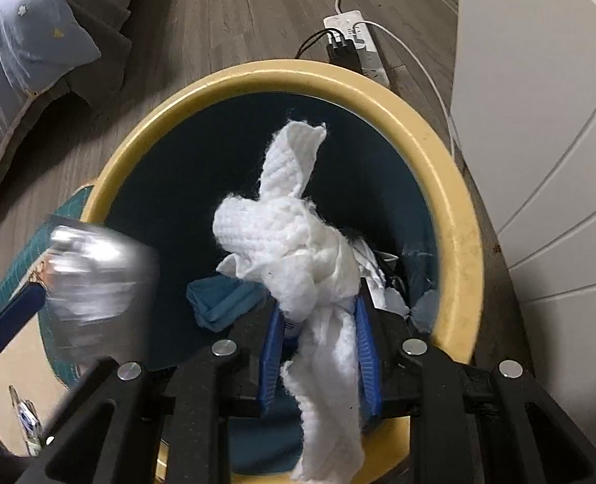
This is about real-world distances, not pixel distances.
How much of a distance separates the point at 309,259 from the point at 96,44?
0.875m

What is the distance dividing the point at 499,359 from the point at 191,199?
1.243 ft

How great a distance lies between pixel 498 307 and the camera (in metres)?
0.318

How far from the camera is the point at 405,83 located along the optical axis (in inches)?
17.08

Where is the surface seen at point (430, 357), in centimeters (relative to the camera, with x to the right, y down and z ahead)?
(3.4, 3.1, 7.4)

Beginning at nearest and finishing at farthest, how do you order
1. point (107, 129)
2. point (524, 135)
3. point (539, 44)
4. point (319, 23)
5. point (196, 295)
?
point (539, 44) < point (524, 135) < point (196, 295) < point (319, 23) < point (107, 129)

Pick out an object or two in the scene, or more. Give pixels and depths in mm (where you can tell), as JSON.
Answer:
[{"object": "silver foil packet", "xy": [99, 282], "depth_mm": 119}, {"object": "blue quilt", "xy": [6, 48]}, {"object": "crumpled white paper towel", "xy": [302, 247], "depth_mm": 100}]

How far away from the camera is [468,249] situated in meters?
0.111

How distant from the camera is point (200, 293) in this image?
28.4 cm

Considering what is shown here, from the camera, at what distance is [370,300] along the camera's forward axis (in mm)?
103

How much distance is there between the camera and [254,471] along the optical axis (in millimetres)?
130

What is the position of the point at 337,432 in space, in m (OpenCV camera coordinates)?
(0.014, 0.076, 0.107)

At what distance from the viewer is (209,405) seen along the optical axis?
2.44 inches

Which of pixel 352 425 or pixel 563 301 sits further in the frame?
pixel 563 301

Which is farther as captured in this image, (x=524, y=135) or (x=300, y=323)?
(x=524, y=135)

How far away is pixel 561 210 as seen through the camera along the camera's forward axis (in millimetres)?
171

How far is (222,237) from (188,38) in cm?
82.3

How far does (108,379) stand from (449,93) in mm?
516
